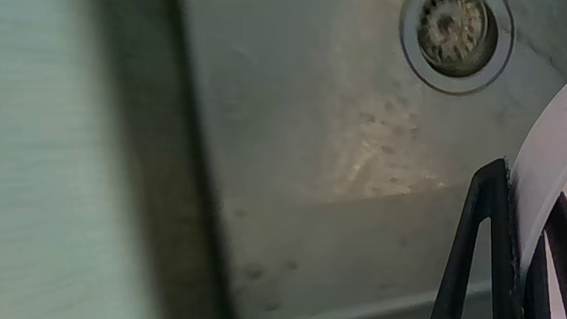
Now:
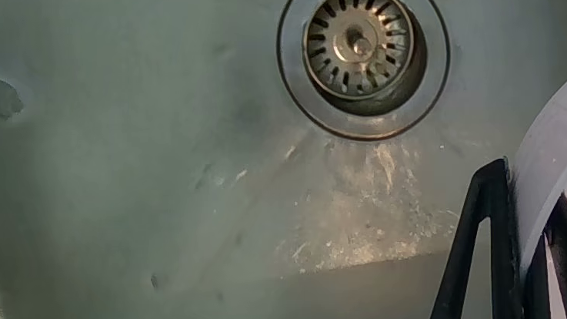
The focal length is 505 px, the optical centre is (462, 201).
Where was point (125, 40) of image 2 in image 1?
[308, 21]
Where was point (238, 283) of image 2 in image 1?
[368, 194]
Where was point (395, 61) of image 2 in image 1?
[473, 39]
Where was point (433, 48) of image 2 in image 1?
[502, 30]
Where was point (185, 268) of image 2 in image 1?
[335, 181]
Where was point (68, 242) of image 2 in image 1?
[266, 157]
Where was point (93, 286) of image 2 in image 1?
[279, 189]
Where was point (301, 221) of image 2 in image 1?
[411, 151]
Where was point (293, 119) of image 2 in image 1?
[407, 78]
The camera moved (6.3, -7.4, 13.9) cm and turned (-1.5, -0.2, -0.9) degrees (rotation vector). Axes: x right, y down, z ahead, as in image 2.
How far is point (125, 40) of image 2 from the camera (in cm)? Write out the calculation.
In image 1: (308, 21)
Lens distortion: small
Without the rotation = (308, 21) rotated by (1.5, 0.2, 0.9) degrees = (311, 4)
Shift in x = 311 − 125 = 186 px
Pixels from centre = 311 − 462 = -151 px
Depth = (focal length × move right − pixels from centre × move ahead) ÷ shift = (505 × 6.3 − (-151) × 13.9) ÷ 186 = (3181.5 − (-2098.9)) ÷ 186 = 5280.4 ÷ 186 = 28.4 cm
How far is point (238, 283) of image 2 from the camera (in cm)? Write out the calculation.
In image 1: (368, 194)
Lens distortion: small
Without the rotation = (368, 194) rotated by (1.5, 0.2, 0.9) degrees = (370, 179)
Shift in x = 370 − 238 = 132 px
Pixels from centre = 370 − 462 = -92 px
Depth = (focal length × move right − pixels from centre × move ahead) ÷ shift = (505 × 6.3 − (-92) × 13.9) ÷ 132 = (3181.5 − (-1278.8)) ÷ 132 = 4460.3 ÷ 132 = 33.8 cm
